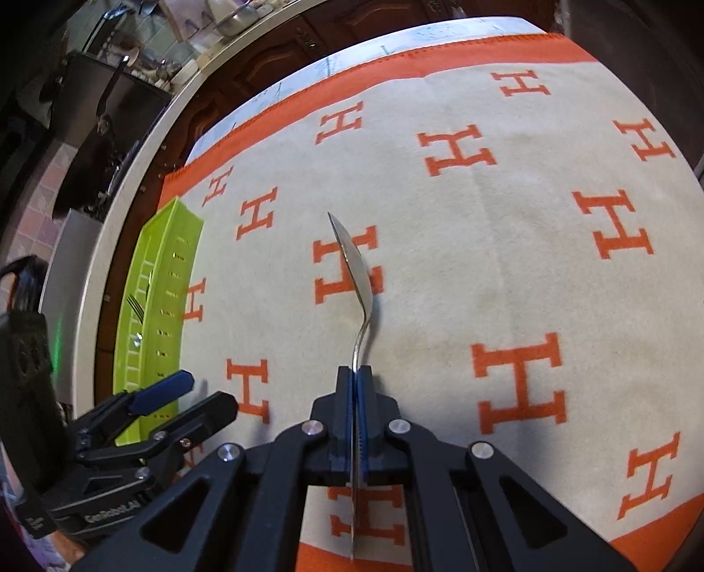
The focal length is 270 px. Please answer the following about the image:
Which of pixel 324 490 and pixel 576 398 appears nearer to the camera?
pixel 576 398

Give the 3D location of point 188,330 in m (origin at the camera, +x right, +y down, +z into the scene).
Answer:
(-0.165, 0.028, 0.231)

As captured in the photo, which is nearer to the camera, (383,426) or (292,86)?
(383,426)

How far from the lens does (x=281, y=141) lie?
0.798 ft

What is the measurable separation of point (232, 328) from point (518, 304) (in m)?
0.197

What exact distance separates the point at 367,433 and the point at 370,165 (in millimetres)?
173

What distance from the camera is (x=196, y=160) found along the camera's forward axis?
0.357m

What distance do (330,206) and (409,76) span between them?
17.0cm

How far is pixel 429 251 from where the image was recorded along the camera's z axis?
0.468 ft

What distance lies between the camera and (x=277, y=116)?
27.0 centimetres

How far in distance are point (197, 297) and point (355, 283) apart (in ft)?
0.596

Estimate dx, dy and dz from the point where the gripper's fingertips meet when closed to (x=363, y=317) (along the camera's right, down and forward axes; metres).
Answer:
(0.005, -0.028, 0.021)

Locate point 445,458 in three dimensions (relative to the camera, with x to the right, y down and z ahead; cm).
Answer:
(2.7, 4.6, 6.7)

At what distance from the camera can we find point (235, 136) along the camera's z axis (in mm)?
312

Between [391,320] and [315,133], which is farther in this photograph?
[315,133]

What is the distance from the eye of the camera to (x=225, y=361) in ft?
0.637

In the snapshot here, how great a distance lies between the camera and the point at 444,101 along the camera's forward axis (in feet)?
0.547

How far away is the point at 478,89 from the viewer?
0.156 m

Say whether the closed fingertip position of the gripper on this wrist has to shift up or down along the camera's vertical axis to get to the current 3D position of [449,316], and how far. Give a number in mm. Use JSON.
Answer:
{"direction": "up", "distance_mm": 29}

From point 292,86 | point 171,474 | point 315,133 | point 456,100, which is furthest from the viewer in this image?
point 292,86

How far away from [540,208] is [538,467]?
0.446 feet

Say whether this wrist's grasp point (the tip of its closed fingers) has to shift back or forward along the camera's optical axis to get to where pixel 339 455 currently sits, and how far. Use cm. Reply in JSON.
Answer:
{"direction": "back", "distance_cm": 6.0}

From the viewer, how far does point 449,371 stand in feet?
0.401

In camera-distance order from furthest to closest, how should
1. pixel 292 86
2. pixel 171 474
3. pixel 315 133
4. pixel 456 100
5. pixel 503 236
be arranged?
pixel 292 86, pixel 315 133, pixel 456 100, pixel 503 236, pixel 171 474

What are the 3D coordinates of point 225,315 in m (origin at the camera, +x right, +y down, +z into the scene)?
(-0.106, 0.011, 0.206)

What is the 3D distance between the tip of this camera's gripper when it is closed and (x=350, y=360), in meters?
0.018

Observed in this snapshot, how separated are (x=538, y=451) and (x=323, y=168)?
0.238m
